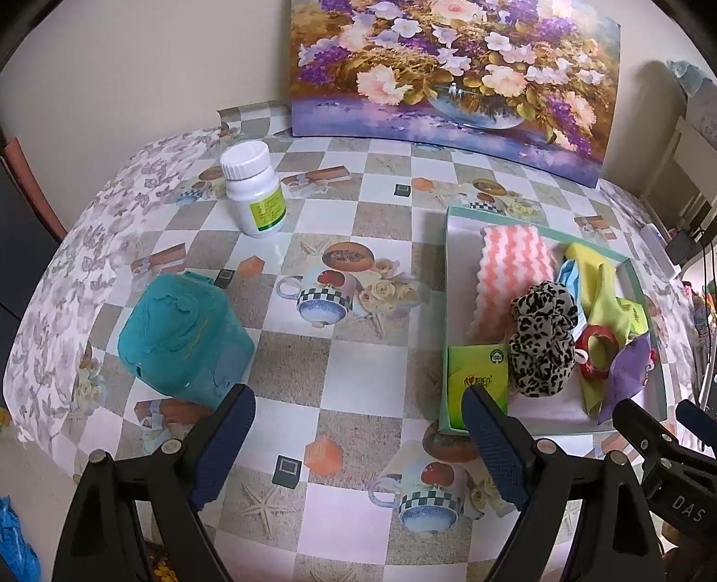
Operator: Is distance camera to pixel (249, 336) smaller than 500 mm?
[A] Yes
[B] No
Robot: A
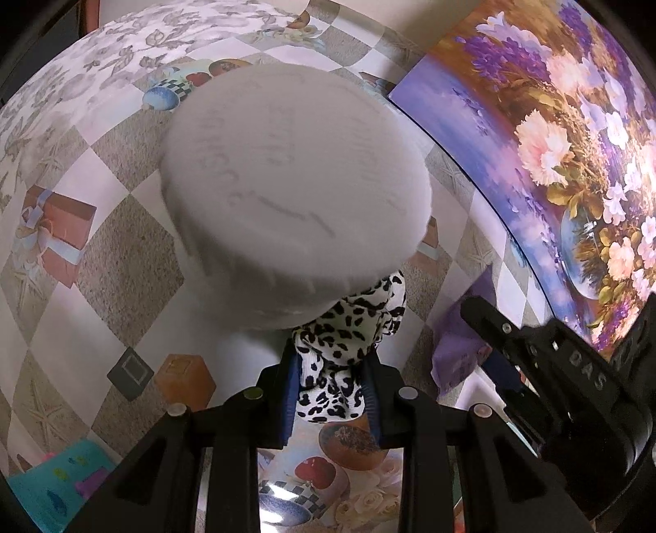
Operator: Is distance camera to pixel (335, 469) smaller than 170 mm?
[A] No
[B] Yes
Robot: B
